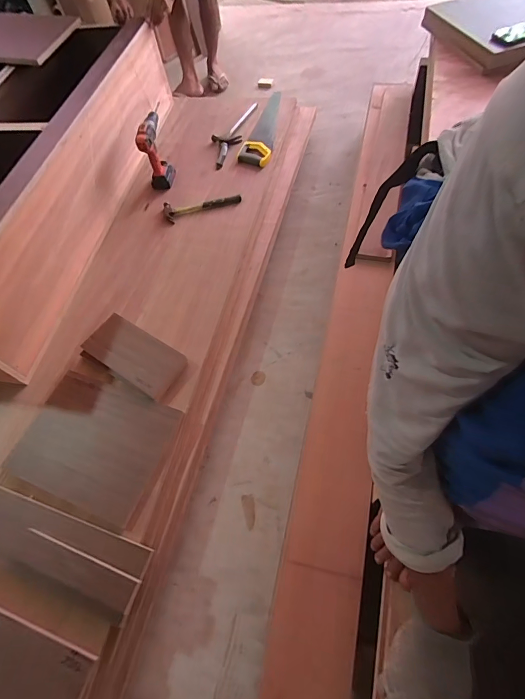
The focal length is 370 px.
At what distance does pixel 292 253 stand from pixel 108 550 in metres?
1.09

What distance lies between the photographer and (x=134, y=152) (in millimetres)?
1499

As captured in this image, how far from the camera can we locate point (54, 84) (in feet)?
4.84

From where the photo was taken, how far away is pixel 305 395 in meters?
1.12

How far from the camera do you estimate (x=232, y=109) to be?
1719 mm

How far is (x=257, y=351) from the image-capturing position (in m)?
1.20

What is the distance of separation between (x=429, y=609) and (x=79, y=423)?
0.90 meters

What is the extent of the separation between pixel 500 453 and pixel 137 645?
0.94m

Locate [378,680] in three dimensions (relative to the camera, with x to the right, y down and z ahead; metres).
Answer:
(0.143, 0.409, 0.453)

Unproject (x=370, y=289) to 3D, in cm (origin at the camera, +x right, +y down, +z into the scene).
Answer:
(29.6, -16.3, 100.3)

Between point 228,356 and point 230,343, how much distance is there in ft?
0.15

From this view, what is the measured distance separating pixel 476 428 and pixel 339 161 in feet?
5.36

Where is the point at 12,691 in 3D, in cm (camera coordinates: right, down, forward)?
(-47.3, 64.7, 69.5)

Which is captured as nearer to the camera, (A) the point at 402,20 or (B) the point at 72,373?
(B) the point at 72,373

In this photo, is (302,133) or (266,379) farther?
(302,133)

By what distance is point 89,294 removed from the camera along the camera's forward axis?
4.068 feet

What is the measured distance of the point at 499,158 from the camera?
14.9 cm

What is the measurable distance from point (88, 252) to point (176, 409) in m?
0.70

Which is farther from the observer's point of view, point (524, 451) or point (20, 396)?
point (20, 396)

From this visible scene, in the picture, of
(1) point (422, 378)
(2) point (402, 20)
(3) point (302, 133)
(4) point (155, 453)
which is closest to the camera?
(1) point (422, 378)

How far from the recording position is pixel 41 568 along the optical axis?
805 mm

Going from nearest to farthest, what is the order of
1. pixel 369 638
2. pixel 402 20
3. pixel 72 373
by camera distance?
pixel 369 638
pixel 72 373
pixel 402 20

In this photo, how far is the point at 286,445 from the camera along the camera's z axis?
1.05m
